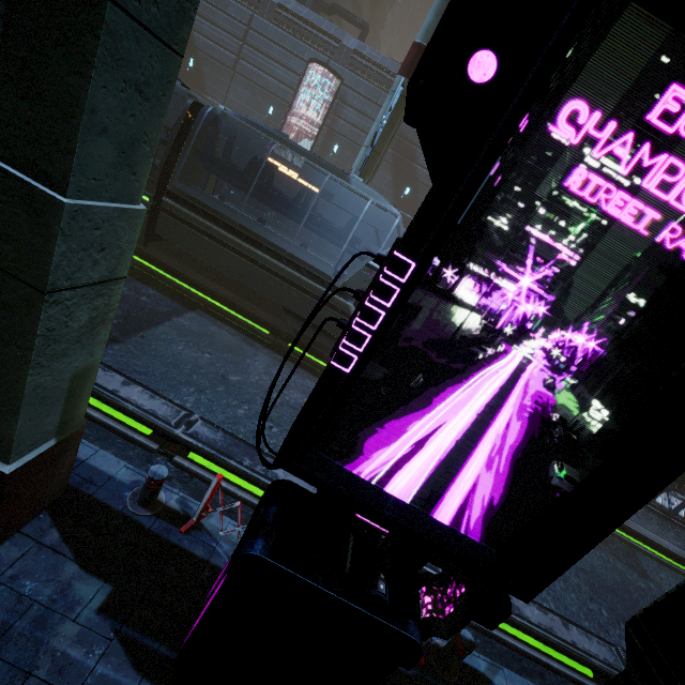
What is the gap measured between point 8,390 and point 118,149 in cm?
204

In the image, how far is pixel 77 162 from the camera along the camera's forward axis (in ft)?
6.98

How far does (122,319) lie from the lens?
9453 millimetres

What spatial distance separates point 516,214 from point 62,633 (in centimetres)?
501

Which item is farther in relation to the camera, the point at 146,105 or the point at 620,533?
the point at 620,533

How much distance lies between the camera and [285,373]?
1138 centimetres

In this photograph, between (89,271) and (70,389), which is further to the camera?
(70,389)

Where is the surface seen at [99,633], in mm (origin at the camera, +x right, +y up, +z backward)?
(-2338, -2791, -3289)

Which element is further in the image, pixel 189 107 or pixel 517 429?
pixel 189 107

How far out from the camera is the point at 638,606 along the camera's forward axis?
1014 centimetres

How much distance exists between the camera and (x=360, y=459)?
2240 millimetres

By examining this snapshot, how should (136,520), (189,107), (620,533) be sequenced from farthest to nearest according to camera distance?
1. (620,533)
2. (189,107)
3. (136,520)

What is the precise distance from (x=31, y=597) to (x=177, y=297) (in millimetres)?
10143

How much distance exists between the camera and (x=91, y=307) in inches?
112

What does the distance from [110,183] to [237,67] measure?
2949 cm

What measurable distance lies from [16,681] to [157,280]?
11.5 m

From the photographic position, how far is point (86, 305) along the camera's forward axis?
2785 millimetres

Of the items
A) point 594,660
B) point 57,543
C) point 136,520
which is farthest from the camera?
point 594,660

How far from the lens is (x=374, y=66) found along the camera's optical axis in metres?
23.8

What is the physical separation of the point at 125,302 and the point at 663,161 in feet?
38.6

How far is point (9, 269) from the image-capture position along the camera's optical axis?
7.68 feet

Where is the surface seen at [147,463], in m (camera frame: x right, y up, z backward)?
(-3.44, -2.14, -6.04)

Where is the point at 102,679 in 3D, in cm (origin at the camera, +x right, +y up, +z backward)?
(-214, -300, -305)
